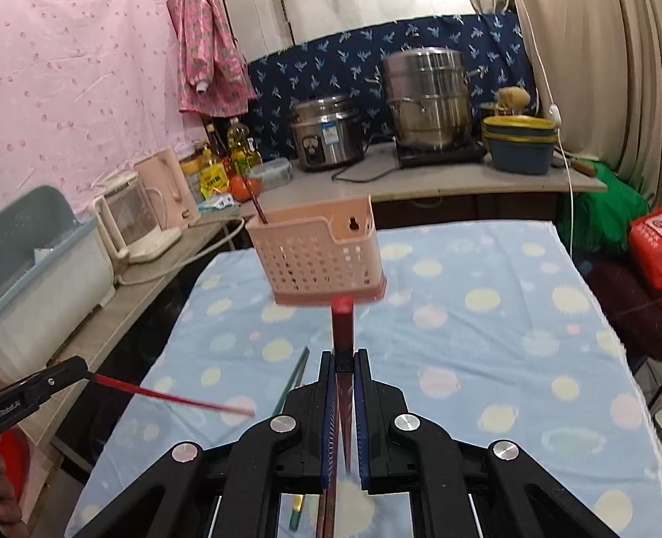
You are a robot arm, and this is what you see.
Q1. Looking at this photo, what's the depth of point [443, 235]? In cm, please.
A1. Around 58.6 cm

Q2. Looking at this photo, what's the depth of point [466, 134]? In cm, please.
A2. Around 86.8 cm

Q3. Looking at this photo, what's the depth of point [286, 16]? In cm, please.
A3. Around 108.3 cm

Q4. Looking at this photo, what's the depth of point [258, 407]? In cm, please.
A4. Around 35.0 cm

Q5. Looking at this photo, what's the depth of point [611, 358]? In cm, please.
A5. Around 25.4 cm

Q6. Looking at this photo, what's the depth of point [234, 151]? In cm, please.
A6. Around 113.9 cm

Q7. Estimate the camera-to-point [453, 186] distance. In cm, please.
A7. Around 73.2 cm

